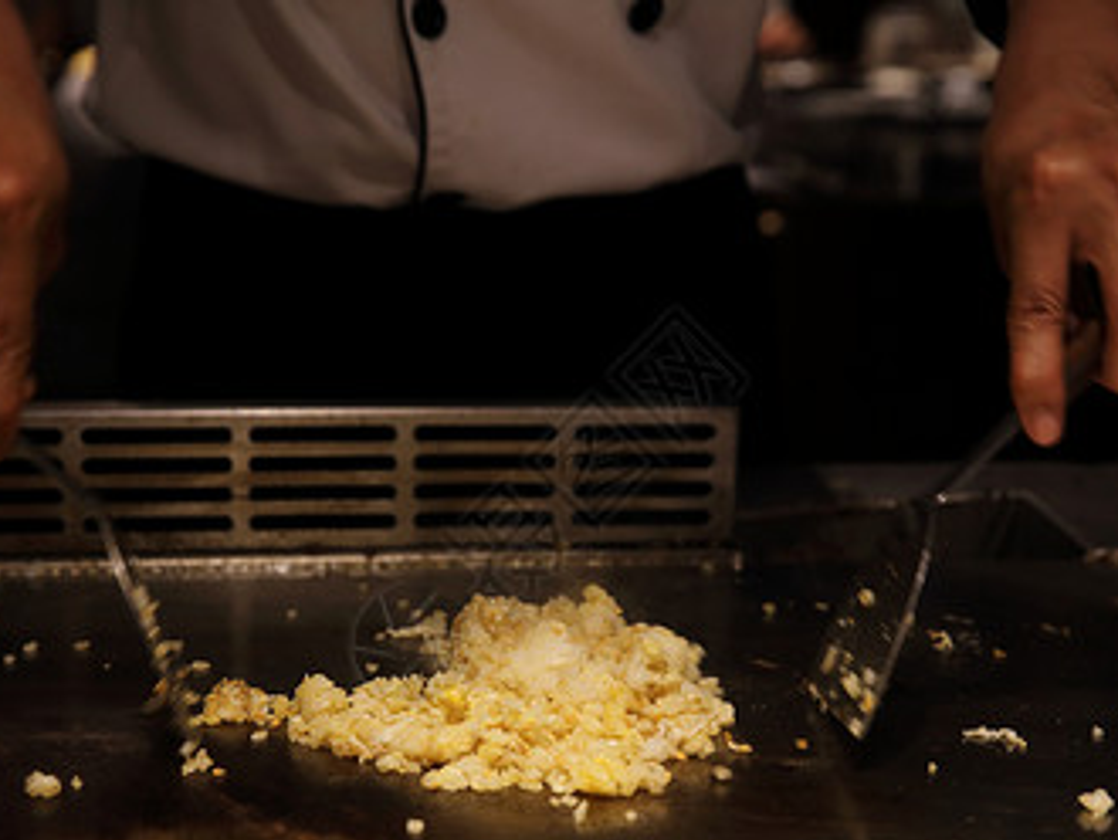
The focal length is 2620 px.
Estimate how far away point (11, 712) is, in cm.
98.5
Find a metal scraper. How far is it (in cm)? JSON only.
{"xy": [916, 536], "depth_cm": 103.1}
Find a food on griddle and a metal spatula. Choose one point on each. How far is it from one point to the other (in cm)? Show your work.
Food on griddle: at (513, 702), depth ≈ 97.2 cm
Metal spatula: at (113, 553), depth ≈ 104.6 cm
Difference in the image plane ≈ 17.0 cm
Depth difference = 104.6 - 97.2 = 7.4 cm
Straight-line distance = sqrt(difference in the image plane^2 + depth difference^2) = sqrt(17.0^2 + 7.4^2) = 18.5 cm
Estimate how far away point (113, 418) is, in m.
1.132
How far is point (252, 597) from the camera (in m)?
1.108
